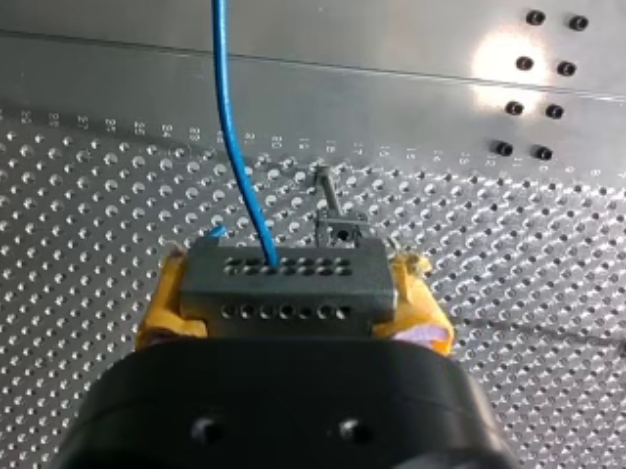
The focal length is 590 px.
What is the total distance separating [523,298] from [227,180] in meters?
0.266

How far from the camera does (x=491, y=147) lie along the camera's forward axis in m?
0.459

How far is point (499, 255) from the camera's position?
0.490m

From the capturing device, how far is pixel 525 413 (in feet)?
1.790

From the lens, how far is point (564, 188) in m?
0.473

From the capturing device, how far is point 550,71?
1.448 ft

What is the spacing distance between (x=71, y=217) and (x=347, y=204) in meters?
0.222

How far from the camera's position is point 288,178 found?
46.3 cm

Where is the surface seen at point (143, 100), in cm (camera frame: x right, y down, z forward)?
(-12.6, -10.0, 43.8)

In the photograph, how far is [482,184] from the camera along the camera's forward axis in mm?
469

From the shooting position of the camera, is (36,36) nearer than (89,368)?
Yes

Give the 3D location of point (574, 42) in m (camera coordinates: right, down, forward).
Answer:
(0.186, -0.137, 0.435)

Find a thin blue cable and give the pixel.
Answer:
(233, 147)

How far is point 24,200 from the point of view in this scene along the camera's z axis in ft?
1.515

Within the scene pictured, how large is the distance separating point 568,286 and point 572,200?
0.248 feet

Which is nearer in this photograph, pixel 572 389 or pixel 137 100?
pixel 137 100

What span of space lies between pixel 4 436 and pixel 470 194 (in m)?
0.471
